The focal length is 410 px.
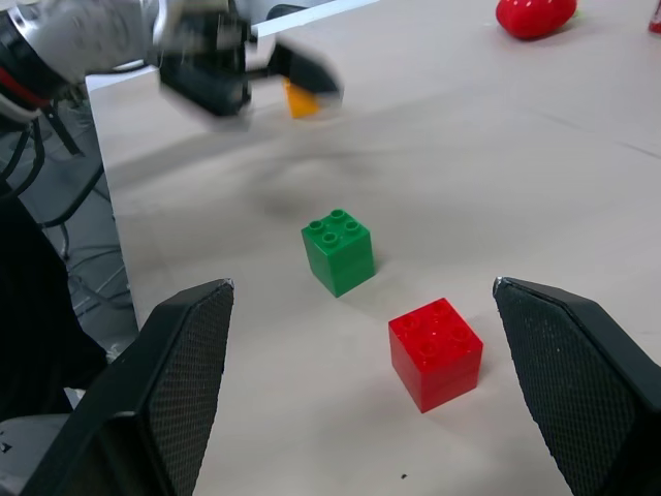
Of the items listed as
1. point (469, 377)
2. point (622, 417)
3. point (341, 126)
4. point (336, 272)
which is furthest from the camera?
point (341, 126)

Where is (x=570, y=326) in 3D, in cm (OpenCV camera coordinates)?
(4.3, 1.4, 7.2)

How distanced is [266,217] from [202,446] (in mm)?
247

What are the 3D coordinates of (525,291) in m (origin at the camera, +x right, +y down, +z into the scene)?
(0.043, 0.009, 0.088)

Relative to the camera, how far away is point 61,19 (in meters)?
0.27

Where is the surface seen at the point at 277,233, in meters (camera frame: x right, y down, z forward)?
(-0.036, -0.011, 0.299)

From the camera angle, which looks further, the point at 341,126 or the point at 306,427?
the point at 341,126

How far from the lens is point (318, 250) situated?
0.23 metres

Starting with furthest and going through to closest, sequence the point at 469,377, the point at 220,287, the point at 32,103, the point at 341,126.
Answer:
the point at 341,126, the point at 32,103, the point at 469,377, the point at 220,287

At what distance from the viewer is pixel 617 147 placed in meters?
0.31

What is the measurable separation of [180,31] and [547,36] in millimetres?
455

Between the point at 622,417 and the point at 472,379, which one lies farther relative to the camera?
the point at 472,379

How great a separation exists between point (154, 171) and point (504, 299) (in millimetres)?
379

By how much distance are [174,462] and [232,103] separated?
9.41 inches

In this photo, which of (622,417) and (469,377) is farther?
(469,377)

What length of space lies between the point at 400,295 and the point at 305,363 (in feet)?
0.22

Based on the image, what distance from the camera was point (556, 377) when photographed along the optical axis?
0.08 metres

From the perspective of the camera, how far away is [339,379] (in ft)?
0.67

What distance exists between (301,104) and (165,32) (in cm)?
20.1

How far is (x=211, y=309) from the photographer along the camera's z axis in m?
0.08

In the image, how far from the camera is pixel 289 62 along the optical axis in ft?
1.03

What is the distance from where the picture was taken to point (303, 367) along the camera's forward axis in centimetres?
21.3

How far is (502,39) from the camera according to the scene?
1.676 feet
